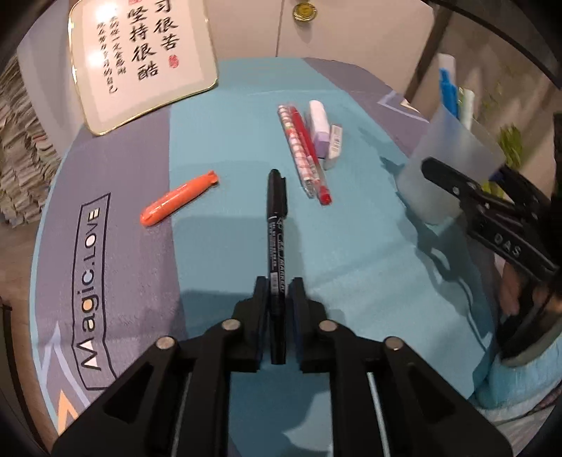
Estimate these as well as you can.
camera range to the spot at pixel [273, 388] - 10.0 centimetres
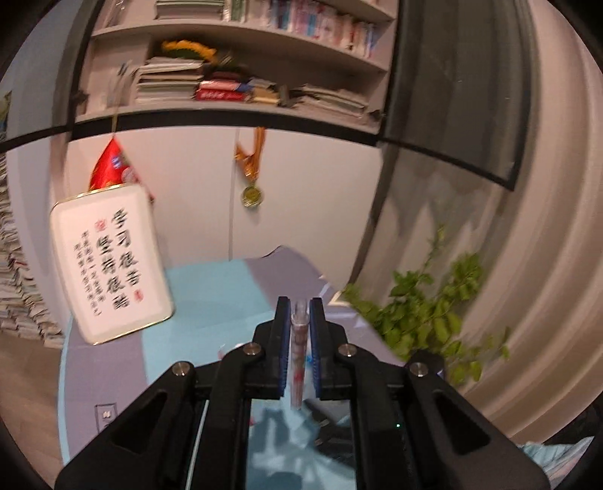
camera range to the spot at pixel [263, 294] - 46.5 centimetres
